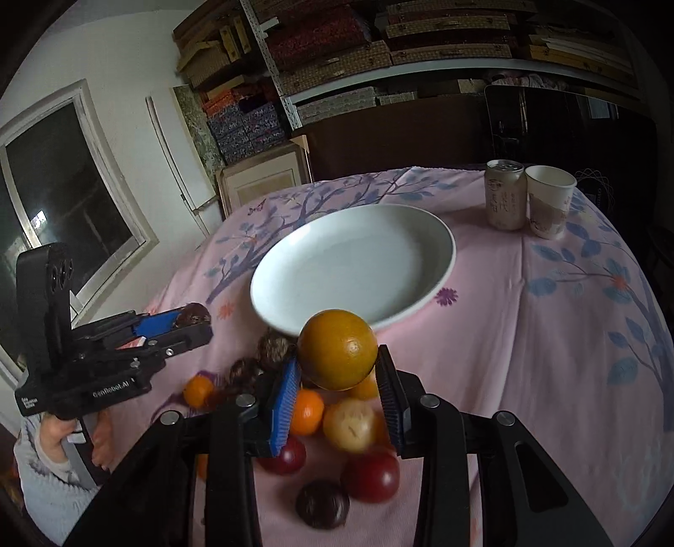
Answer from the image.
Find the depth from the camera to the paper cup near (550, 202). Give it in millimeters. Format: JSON {"result_mm": 224}
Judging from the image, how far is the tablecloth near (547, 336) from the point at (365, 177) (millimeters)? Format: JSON {"result_mm": 545}
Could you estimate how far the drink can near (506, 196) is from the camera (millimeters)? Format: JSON {"result_mm": 273}
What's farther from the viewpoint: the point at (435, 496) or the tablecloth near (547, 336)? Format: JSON {"result": "tablecloth near (547, 336)"}
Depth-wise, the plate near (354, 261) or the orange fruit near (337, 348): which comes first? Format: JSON {"result": "orange fruit"}
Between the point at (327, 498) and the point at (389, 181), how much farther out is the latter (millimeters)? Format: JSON {"result_mm": 378}
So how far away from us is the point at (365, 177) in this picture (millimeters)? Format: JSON {"result_mm": 601}
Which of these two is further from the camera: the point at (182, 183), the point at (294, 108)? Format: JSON {"result": "point at (182, 183)"}
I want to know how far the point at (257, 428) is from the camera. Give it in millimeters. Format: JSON {"result_mm": 71}
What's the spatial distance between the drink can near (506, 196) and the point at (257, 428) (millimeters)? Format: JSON {"result_mm": 356}
